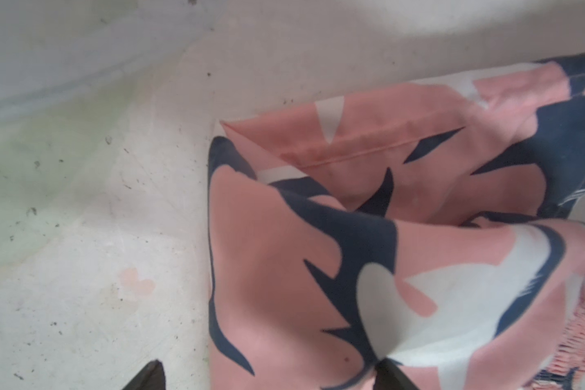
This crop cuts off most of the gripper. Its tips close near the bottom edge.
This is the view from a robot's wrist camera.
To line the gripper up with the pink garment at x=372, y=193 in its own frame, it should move 4.4 cm right and 4.5 cm up.
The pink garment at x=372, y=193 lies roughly 8.0 cm from the fingertips.
